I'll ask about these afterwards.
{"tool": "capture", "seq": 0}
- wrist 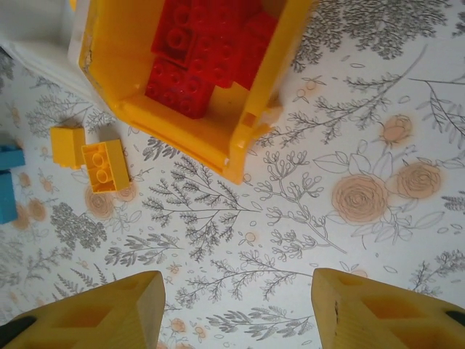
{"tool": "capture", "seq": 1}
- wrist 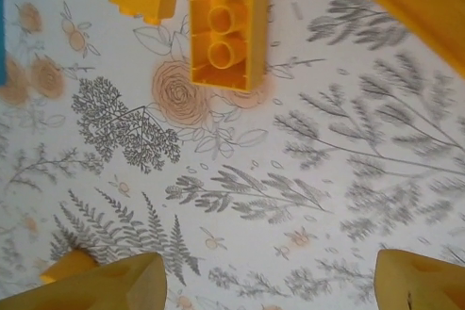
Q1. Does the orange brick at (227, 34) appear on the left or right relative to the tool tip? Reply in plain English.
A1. Left, no doubt.

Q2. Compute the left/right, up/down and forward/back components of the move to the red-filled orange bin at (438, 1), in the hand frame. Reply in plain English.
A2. The red-filled orange bin at (438, 1) is 5.4 centimetres right, 5.9 centimetres up and 5.3 centimetres forward.

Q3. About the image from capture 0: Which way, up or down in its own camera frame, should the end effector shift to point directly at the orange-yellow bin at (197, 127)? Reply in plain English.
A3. Should be up.

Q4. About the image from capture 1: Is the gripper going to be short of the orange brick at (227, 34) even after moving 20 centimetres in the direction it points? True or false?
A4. False.

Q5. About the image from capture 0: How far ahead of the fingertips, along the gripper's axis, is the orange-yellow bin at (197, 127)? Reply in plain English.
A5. That'd be 14.2 centimetres.

